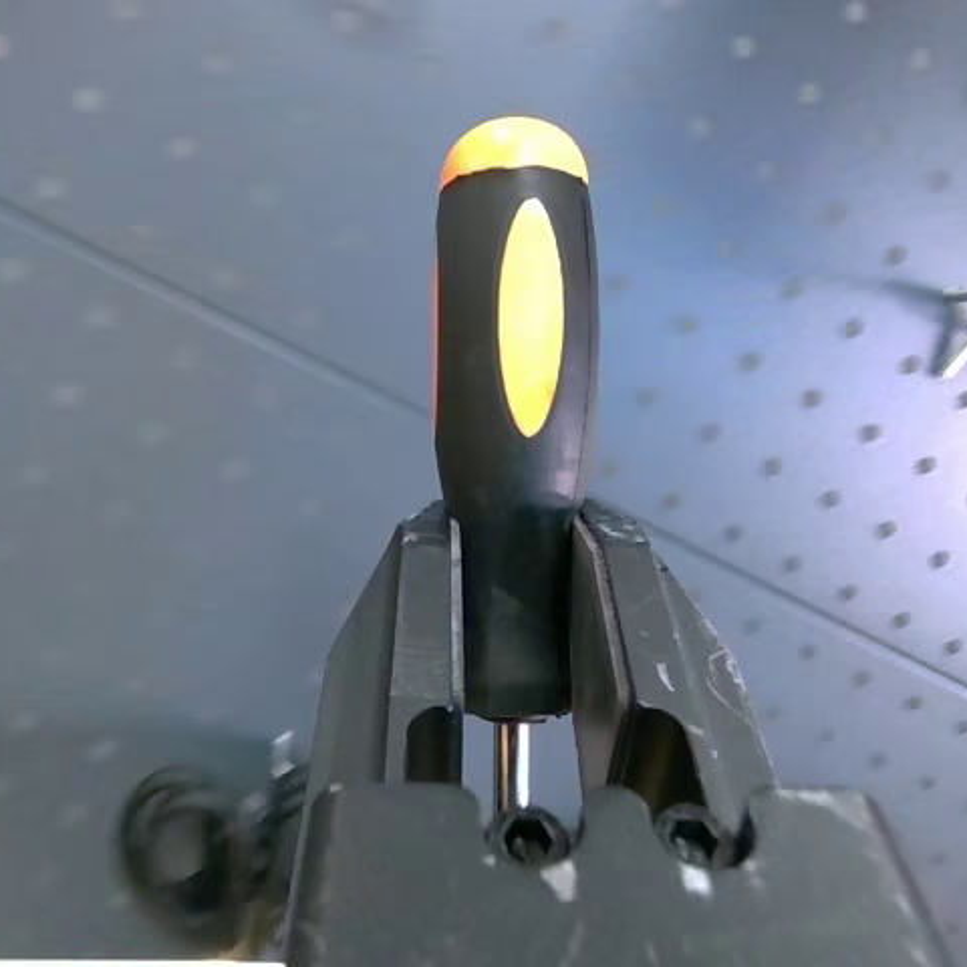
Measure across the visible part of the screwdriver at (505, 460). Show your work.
Actual size ≈ 2.1 cm
Edges: (438, 459), (585, 462)
Size in pixels = sqrt((585 - 438)^2 + (462 - 459)^2) = 147 px
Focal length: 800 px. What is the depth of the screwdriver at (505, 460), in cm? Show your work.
Depth = focal length * actual size / size in pixels = 800 * 2.1 / 147 = 11.4 cm
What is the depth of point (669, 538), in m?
0.253
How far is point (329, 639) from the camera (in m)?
0.247
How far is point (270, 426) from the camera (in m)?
0.230
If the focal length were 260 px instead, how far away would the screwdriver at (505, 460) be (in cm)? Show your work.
Depth = focal length * actual size / size in pixels = 260 * 2.1 / 147 = 3.7 cm
